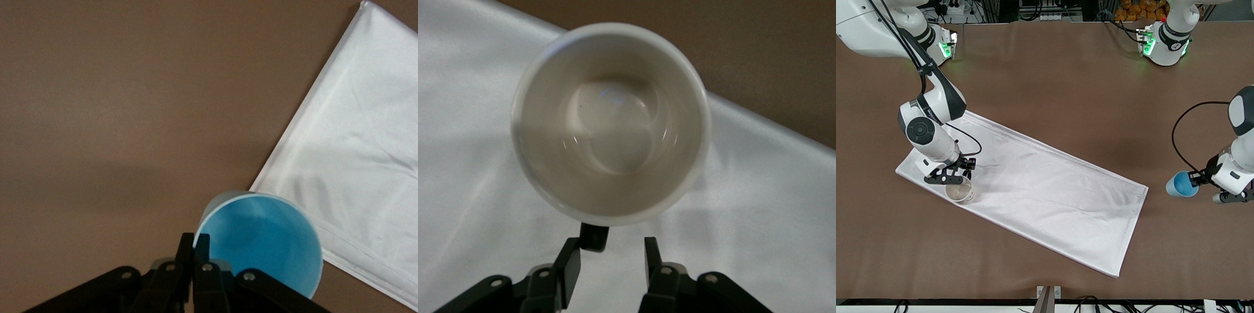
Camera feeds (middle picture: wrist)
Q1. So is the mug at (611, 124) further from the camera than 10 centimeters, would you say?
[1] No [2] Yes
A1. [2] Yes

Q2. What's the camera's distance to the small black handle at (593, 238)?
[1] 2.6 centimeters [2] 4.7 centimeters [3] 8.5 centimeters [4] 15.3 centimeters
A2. [4] 15.3 centimeters

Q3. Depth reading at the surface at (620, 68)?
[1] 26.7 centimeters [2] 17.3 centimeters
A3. [2] 17.3 centimeters

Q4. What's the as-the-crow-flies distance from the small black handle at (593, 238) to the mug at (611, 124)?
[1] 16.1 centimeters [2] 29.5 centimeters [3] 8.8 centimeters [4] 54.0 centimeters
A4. [3] 8.8 centimeters

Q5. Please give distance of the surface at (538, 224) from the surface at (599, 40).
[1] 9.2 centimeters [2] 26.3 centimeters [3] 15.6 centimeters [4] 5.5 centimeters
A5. [3] 15.6 centimeters

